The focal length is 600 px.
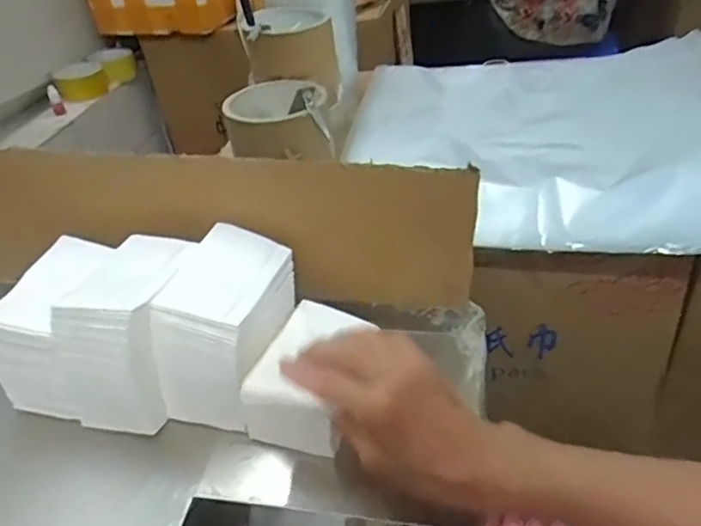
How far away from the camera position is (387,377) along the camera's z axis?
0.35 m

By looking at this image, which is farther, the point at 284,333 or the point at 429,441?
the point at 284,333

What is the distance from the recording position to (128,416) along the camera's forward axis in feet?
1.46

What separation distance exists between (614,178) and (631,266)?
89 mm

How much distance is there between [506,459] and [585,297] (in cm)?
30.2

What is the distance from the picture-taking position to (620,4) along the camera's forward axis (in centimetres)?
154.7

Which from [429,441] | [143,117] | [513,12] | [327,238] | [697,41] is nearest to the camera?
[429,441]

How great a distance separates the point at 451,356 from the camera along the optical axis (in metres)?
0.50

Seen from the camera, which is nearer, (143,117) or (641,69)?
(641,69)

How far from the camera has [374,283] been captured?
1.656 feet

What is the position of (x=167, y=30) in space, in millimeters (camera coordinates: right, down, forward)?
(-346, -439, 1123)

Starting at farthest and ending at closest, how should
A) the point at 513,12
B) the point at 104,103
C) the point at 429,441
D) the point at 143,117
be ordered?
the point at 513,12 → the point at 143,117 → the point at 104,103 → the point at 429,441

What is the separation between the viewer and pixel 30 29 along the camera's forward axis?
1.08 meters

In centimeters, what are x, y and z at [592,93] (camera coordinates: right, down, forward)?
(27.9, -19.6, 68.6)

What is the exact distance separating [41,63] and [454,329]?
3.277ft

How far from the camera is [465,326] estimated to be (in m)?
0.50

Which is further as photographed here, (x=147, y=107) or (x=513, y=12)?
(x=513, y=12)

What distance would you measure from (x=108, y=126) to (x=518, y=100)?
2.553 ft

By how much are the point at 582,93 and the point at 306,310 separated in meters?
0.45

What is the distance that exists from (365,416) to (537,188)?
299mm

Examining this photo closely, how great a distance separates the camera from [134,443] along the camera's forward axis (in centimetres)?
46.2

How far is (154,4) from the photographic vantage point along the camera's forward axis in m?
1.09

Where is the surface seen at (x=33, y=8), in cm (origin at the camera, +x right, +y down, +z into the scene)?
(-56.9, -45.8, 107.1)
